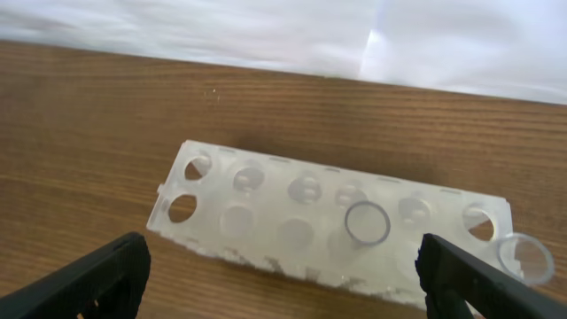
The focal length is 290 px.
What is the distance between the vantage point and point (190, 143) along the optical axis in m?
0.174

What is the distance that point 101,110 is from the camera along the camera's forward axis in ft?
1.009

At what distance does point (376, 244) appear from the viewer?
14.4 centimetres

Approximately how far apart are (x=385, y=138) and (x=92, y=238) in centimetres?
27.4

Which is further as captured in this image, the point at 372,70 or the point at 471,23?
the point at 372,70

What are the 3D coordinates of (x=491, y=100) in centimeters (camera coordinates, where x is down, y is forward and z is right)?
(-6.2, 28.6, 20.7)

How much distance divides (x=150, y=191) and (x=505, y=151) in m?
0.323

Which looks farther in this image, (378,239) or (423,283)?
(378,239)

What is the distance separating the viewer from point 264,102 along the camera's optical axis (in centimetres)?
30.0

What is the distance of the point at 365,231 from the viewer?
0.146 m

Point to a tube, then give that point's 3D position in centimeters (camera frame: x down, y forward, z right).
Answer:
[367, 222], at (3.1, 14.7, 4.2)

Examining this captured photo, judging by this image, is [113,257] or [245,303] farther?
[245,303]

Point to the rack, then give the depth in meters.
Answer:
(265, 213), 0.154 meters

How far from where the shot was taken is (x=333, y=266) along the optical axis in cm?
14.7

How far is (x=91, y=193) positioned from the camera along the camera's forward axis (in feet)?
0.863

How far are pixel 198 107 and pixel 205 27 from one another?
0.079 meters

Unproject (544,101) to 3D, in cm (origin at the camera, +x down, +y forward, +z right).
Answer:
(-6.0, 27.9, 25.4)

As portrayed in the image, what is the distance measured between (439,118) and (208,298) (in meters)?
0.261

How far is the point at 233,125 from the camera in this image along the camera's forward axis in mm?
289
